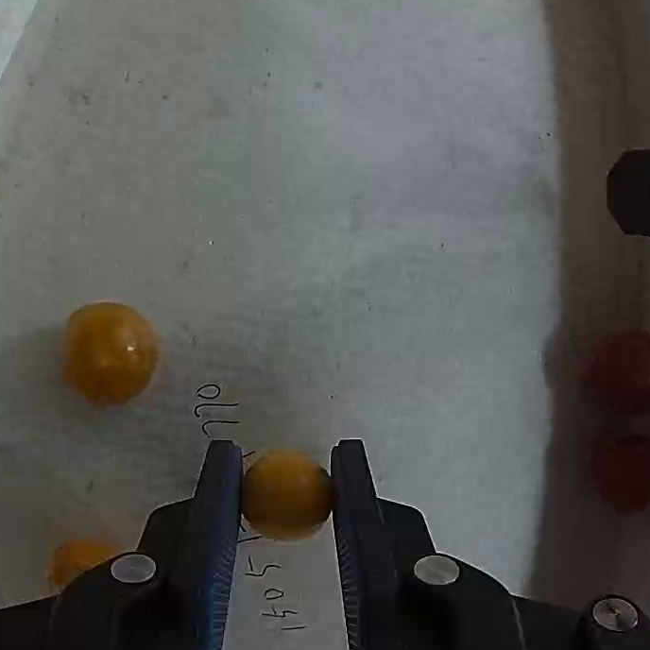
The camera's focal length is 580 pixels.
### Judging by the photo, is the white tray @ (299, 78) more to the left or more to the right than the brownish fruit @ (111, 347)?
Right.

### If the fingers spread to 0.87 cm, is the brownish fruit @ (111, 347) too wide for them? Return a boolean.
True

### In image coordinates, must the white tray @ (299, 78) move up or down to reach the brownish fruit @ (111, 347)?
Down.

